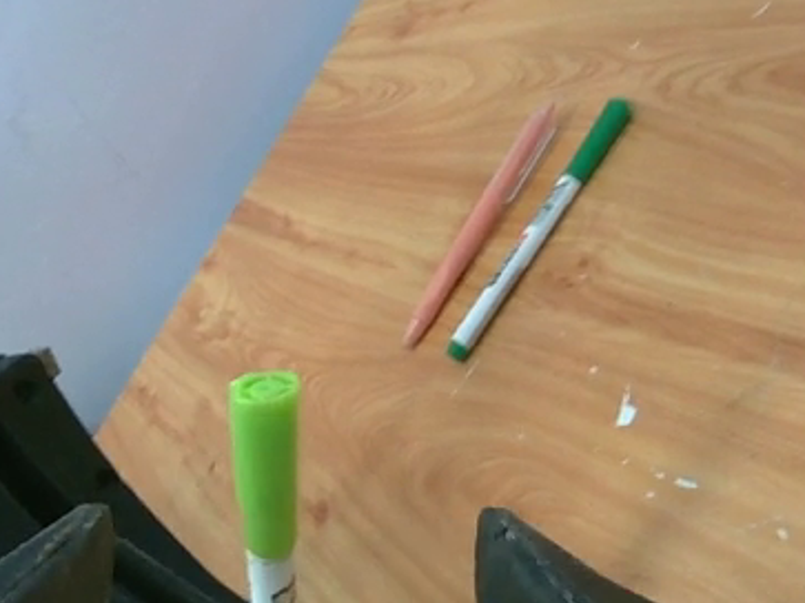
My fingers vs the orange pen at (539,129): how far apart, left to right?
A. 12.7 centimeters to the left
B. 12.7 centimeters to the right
B
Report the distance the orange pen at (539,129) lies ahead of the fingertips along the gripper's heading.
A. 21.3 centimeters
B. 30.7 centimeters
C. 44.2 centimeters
B
